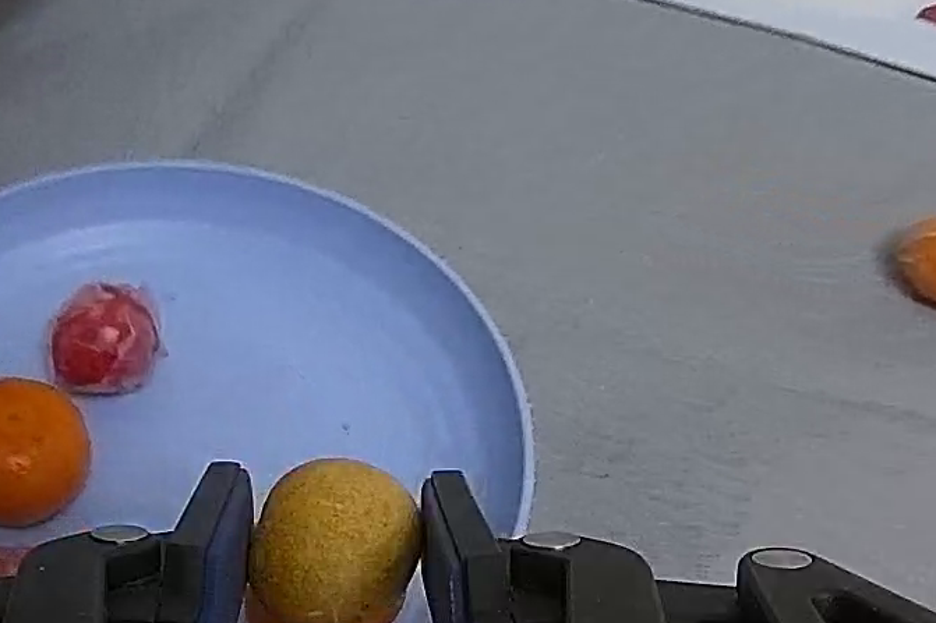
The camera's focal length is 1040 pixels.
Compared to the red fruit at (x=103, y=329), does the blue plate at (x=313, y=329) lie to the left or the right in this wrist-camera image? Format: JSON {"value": "right"}
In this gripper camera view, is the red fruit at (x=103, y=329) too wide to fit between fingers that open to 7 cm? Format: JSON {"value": false}
